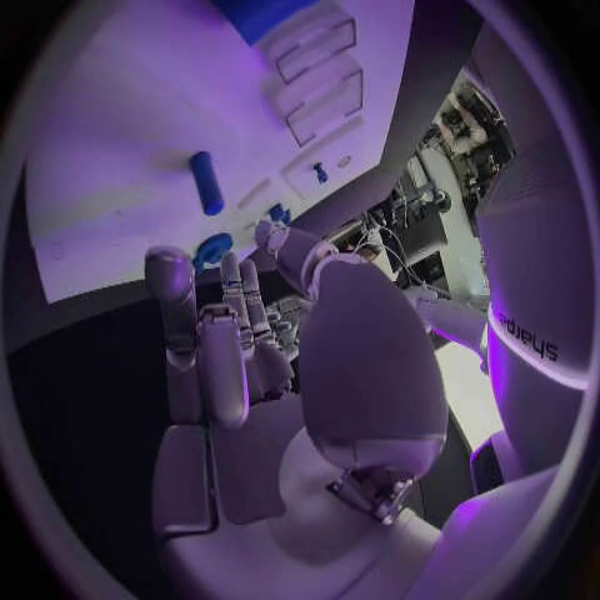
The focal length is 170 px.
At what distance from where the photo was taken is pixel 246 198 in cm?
19.2

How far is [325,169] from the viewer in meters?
0.21

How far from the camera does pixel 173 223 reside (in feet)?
0.48

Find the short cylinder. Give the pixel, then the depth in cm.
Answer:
(205, 181), 9.5 cm

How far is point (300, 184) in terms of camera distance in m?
0.22

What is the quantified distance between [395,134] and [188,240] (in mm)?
342

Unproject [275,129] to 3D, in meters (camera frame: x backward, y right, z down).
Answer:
(-0.119, -0.018, -0.119)

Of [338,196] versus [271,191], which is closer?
[271,191]

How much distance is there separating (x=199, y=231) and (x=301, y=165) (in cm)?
14.8

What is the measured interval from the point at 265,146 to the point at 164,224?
0.12m

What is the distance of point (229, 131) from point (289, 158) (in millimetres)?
80

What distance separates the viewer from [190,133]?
7.9 centimetres

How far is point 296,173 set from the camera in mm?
193

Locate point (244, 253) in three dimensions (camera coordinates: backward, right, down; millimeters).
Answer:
(-379, -122, -85)

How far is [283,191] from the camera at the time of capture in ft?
0.72

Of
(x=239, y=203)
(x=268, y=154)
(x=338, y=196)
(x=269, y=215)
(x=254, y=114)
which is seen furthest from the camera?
(x=338, y=196)

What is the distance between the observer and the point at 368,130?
0.17 meters

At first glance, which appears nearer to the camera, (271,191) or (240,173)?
(240,173)
